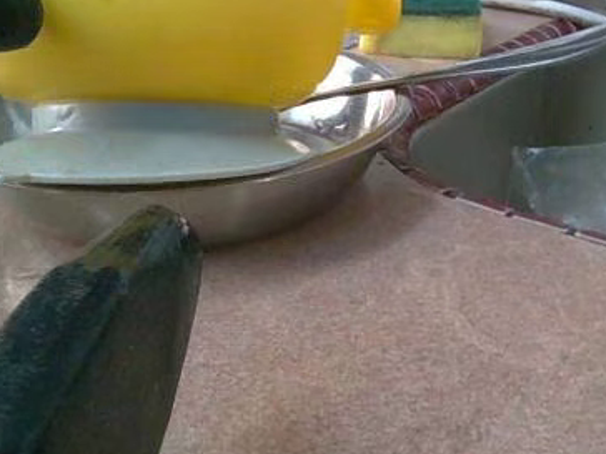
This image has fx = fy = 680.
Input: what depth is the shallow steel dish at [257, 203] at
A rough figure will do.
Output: Around 0.17 meters.
